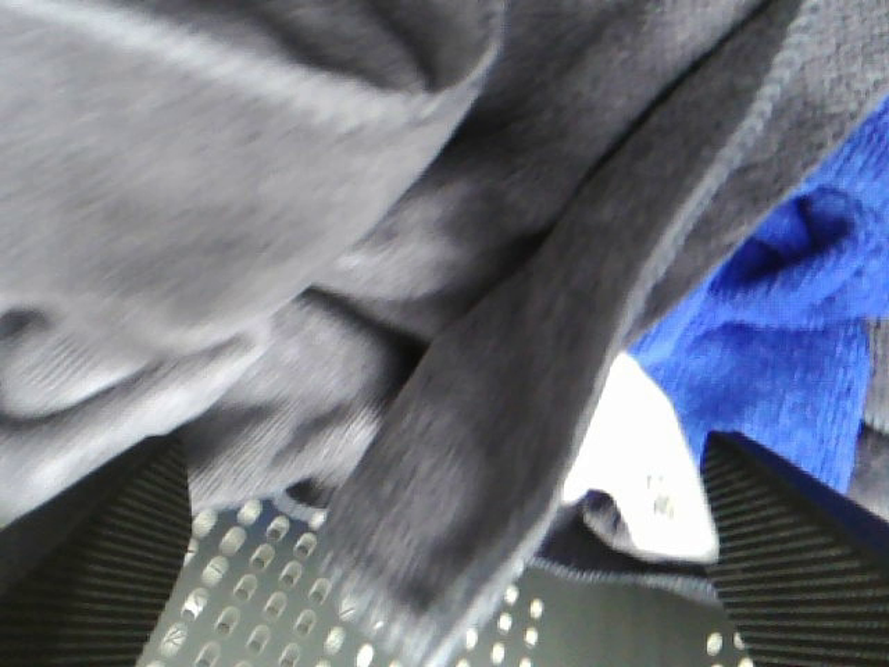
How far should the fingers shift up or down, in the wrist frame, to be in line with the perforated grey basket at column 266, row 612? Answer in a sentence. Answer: That's 8.2 centimeters down, gripper frame.
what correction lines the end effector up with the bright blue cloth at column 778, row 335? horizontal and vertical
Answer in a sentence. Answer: Shift it 7.3 centimeters right and 1.3 centimeters up.
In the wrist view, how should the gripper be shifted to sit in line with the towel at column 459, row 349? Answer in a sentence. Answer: You'd go 0.4 centimeters right and 1.3 centimeters up.
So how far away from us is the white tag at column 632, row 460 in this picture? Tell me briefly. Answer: Around 11.3 centimeters.
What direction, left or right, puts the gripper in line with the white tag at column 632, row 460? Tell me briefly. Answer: Right!
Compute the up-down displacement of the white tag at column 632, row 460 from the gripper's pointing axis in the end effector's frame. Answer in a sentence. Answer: Nudge it 0.9 centimeters up.
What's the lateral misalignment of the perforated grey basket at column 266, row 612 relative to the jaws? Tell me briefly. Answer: Probably 5.0 centimeters left.
